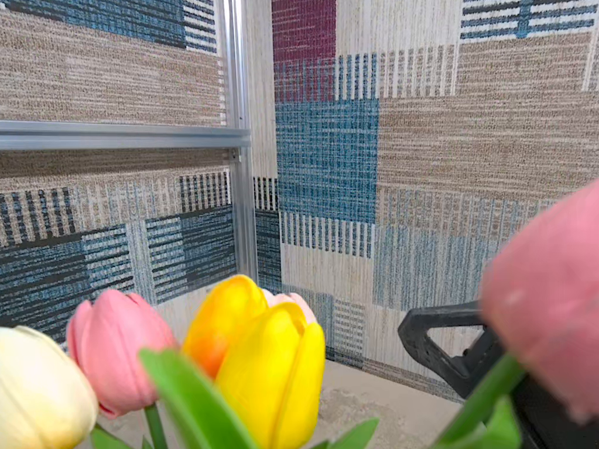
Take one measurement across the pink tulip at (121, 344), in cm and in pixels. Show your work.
True size ≈ 3.7 cm
Edge pixels: (96, 300), (155, 402)
Size in the image = √((155 - 96)² + (402 - 300)²) = 118 px
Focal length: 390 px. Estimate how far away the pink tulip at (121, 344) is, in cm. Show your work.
Depth = focal length × true size / size in the image = 390 × 3.7 / 118 = 12.2 cm
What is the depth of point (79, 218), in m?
0.574
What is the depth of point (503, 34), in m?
0.521
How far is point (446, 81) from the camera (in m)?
0.572
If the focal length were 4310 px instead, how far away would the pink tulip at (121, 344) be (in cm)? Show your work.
Depth = focal length × true size / size in the image = 4310 × 3.7 / 118 = 135.1 cm
